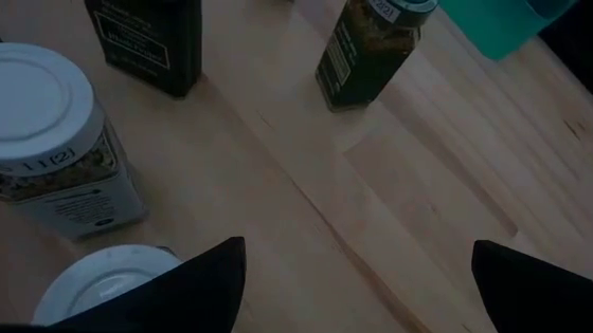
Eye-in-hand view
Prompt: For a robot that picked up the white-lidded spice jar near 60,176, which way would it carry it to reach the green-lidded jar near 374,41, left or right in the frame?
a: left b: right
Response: b

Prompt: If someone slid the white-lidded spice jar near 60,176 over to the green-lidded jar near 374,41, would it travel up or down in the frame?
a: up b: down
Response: a

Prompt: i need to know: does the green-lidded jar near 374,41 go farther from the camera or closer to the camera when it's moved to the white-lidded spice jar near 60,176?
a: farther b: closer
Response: b

